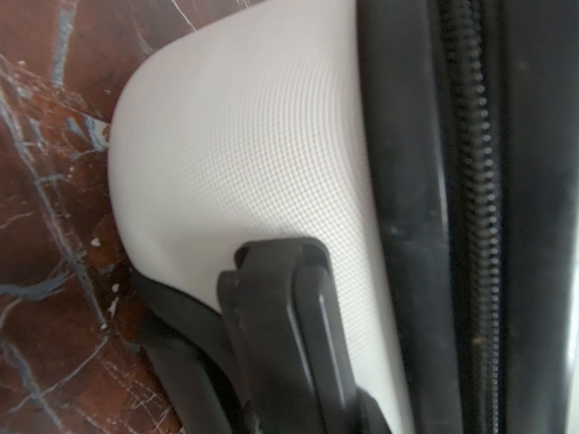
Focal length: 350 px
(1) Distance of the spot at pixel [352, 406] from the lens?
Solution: 3.1 inches
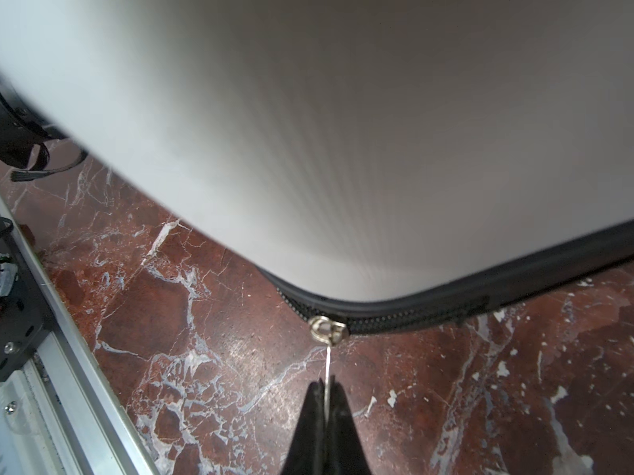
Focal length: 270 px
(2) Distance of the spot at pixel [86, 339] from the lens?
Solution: 10.1 inches
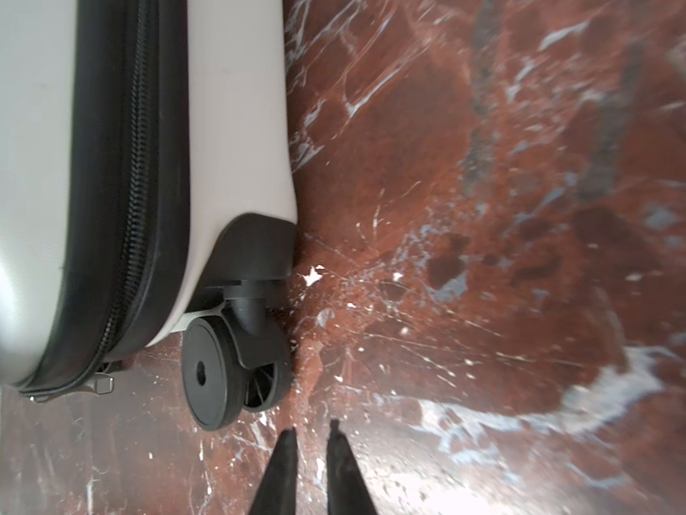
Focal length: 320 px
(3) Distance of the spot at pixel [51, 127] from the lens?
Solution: 3.5 inches
